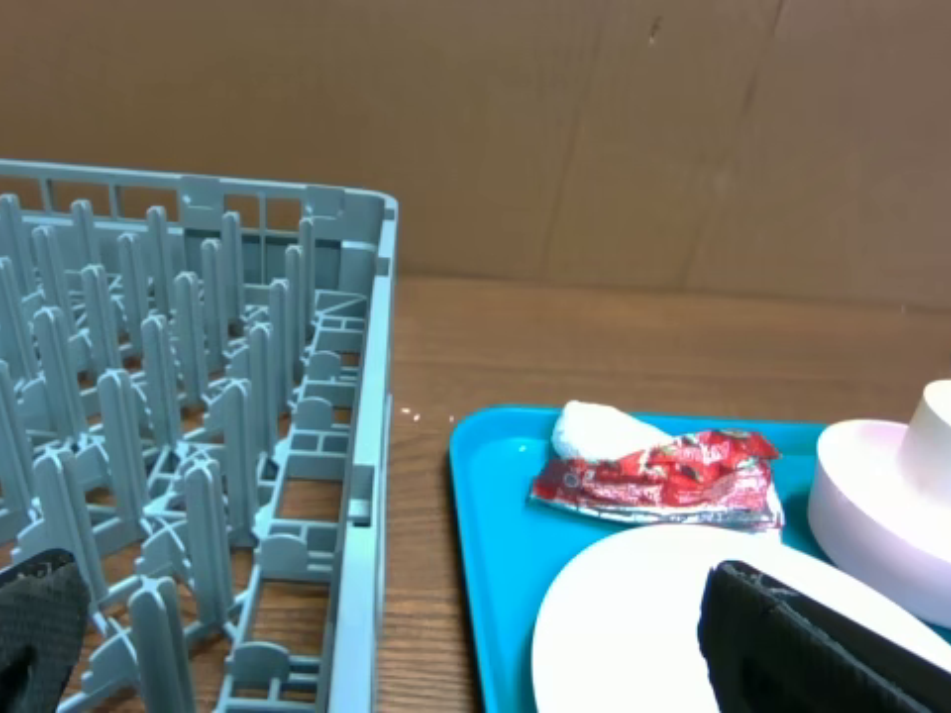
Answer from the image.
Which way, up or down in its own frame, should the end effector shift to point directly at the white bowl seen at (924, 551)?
down
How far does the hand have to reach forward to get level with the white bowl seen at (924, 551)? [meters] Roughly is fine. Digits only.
0.14
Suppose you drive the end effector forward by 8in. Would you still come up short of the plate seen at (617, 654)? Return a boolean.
False
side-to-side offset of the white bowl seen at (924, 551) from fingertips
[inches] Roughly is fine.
9 right
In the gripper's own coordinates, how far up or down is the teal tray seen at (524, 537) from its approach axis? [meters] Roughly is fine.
0.16 down
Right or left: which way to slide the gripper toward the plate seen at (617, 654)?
right
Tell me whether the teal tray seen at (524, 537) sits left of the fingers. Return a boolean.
False
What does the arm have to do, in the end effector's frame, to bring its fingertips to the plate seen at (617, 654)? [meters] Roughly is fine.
0.09 right, then 0.15 down, then 0.11 forward
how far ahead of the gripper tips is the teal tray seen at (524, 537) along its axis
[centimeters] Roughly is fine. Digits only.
19
